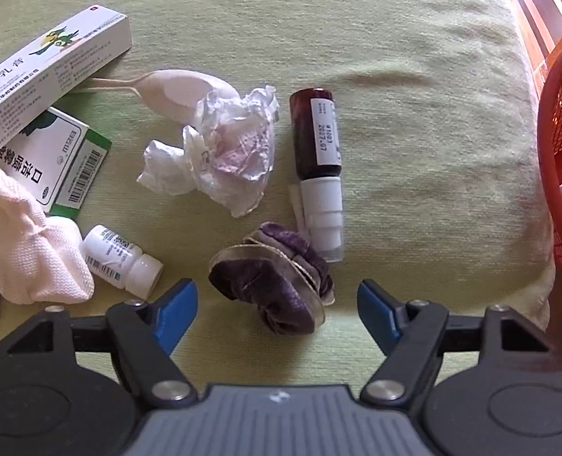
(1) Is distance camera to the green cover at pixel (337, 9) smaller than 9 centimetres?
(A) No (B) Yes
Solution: A
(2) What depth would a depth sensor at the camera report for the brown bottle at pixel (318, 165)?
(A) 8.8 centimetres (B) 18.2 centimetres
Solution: B
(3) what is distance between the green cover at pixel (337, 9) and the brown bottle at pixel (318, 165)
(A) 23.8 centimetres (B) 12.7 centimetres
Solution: B
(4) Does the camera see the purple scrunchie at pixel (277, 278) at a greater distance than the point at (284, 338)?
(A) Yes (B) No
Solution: B
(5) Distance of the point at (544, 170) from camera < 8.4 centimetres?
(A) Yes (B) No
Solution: B
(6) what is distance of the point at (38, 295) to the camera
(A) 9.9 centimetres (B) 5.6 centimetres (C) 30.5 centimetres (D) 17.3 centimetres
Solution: D
